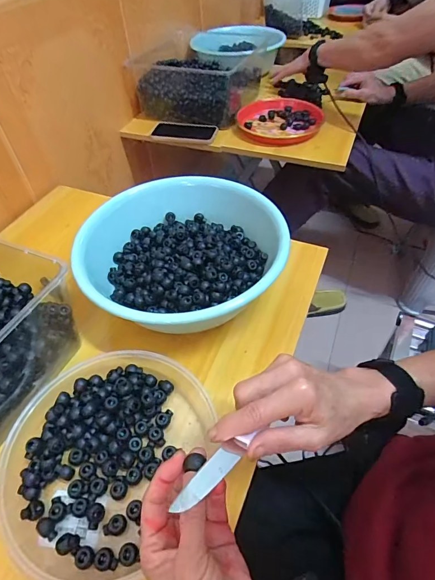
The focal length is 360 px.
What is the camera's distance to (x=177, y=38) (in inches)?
39.23

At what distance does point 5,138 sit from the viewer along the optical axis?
0.650 metres

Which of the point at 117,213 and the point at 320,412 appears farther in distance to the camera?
the point at 117,213

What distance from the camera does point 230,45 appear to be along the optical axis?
1043 mm

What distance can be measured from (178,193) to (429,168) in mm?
602

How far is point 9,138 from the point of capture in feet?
2.160

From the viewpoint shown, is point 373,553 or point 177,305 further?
point 177,305

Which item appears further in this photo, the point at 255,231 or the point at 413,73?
the point at 413,73

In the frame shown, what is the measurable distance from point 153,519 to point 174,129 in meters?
0.857

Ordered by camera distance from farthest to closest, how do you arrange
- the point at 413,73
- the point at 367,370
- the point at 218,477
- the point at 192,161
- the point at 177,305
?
the point at 413,73, the point at 192,161, the point at 177,305, the point at 367,370, the point at 218,477

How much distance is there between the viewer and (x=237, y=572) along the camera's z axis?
0.254 m

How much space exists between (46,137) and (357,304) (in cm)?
96.8

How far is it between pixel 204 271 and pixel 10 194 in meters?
0.455

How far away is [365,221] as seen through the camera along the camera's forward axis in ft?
4.748

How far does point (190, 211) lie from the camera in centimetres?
62.5

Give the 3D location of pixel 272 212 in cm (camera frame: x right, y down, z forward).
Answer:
(8.5, -12.0, 54.9)

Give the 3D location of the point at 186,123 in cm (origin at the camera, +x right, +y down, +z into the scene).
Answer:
(-8.2, -43.3, 91.4)

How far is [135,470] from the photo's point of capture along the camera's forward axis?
0.384m

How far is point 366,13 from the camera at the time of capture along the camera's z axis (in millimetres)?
1390

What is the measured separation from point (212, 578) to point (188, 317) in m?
0.241

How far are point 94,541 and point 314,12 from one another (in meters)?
1.947

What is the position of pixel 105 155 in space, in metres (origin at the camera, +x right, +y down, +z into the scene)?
(-0.287, -0.344, 0.894)

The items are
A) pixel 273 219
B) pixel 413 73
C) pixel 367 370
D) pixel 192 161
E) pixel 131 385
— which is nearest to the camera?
pixel 367 370
